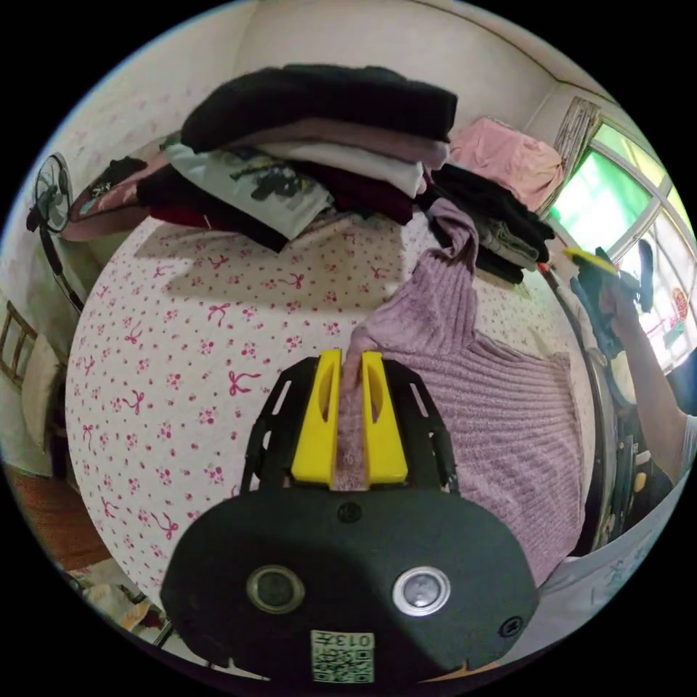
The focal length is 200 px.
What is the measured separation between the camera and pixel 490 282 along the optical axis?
1.319 ft

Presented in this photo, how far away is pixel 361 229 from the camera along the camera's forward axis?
1.144ft

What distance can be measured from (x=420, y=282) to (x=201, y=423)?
0.34 m

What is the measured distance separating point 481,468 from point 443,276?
1.047ft

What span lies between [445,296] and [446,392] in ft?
0.56

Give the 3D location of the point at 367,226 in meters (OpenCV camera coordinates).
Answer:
(0.032, -0.251, 0.356)

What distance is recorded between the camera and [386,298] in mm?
286

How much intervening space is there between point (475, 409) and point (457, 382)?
0.149 ft

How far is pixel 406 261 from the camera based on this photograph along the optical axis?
33.7 cm

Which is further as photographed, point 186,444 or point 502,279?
point 502,279

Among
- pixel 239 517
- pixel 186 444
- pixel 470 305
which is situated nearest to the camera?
pixel 239 517

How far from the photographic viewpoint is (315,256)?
11.32 inches

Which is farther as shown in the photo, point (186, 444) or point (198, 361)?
point (198, 361)

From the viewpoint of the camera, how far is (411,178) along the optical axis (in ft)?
0.73

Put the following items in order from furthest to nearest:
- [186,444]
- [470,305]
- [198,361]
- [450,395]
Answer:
1. [470,305]
2. [450,395]
3. [198,361]
4. [186,444]

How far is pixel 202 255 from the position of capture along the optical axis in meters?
0.24

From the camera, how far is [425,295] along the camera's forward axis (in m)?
0.29

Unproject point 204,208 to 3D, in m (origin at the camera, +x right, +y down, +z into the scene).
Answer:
(-0.211, -0.210, 0.204)

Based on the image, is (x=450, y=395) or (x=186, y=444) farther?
(x=450, y=395)

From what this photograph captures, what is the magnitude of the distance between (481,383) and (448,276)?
8.18 inches

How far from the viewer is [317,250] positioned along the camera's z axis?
0.29 metres

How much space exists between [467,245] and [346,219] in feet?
0.82

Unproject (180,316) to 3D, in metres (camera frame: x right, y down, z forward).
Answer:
(-0.212, -0.047, 0.200)
